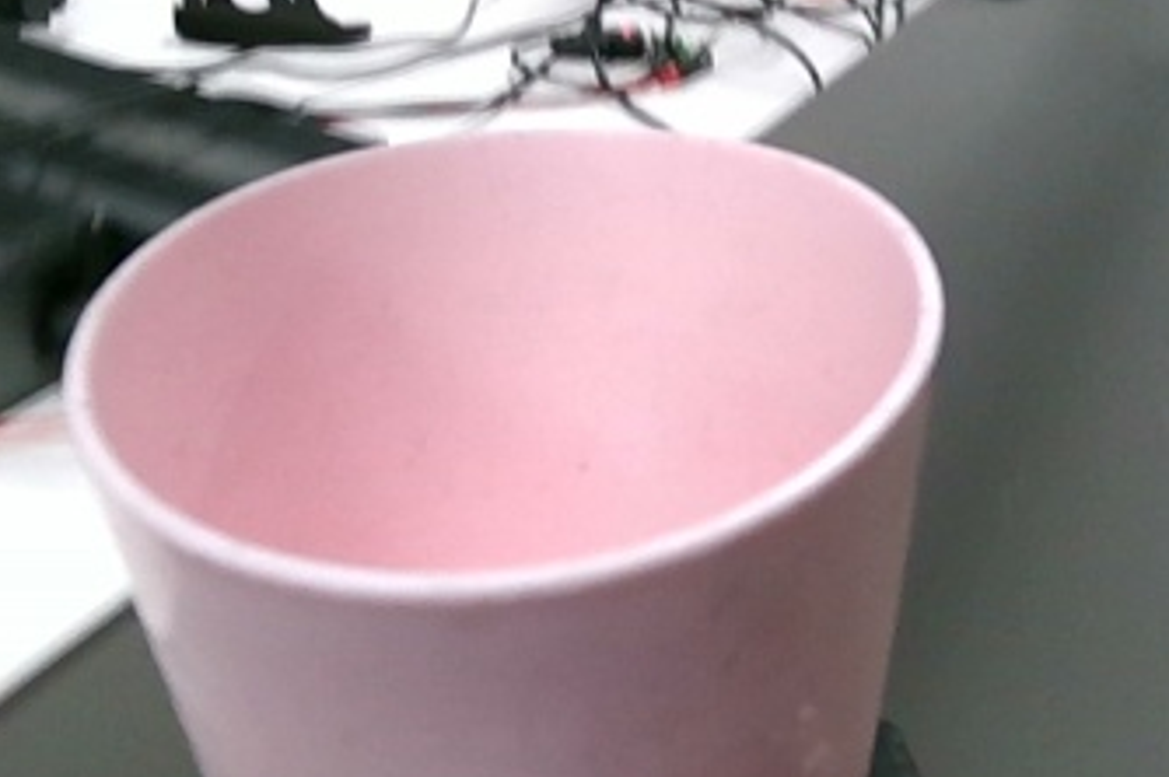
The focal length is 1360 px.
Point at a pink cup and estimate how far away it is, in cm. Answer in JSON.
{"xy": [498, 449], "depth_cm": 14.8}
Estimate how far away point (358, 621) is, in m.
0.079
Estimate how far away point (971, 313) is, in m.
0.584
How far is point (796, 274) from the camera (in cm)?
13.3
